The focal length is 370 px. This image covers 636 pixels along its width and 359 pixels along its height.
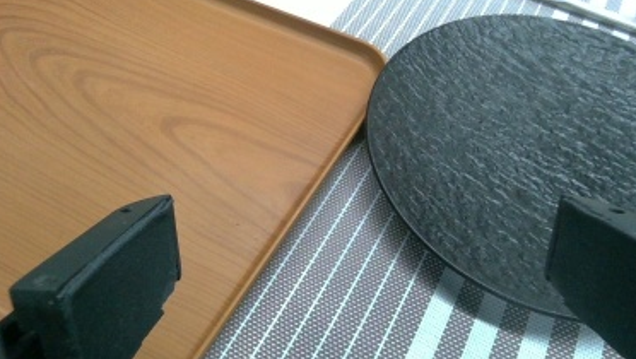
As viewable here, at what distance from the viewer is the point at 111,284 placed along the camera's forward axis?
0.213 ft

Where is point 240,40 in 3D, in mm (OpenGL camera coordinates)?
(-60, 107, -289)

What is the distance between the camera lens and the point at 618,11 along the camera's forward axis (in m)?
0.293

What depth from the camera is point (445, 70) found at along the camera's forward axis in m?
0.245

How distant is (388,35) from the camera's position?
0.289m

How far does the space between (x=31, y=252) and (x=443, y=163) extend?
0.774ft

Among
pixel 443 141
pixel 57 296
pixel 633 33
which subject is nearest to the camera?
pixel 57 296

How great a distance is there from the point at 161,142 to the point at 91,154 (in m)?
0.044

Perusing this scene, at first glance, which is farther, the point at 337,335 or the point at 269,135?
the point at 269,135

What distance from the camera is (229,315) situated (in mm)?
183

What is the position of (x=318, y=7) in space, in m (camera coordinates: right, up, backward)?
(0.001, 0.143, -0.311)

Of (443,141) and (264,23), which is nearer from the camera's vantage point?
(443,141)

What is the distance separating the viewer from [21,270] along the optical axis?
0.660 ft

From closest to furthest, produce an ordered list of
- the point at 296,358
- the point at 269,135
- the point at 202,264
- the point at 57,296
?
the point at 57,296
the point at 296,358
the point at 202,264
the point at 269,135

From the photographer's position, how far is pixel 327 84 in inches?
10.29

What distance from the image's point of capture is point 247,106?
253 mm

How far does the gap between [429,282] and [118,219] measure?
16.0 cm

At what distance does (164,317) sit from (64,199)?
0.330ft

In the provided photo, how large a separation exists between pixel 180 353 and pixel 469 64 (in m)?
0.243

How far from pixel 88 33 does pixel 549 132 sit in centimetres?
34.5

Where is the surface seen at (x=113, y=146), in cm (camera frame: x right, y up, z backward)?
(-13.1, 2.1, -24.1)

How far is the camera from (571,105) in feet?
0.765

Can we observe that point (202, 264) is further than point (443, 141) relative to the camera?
No
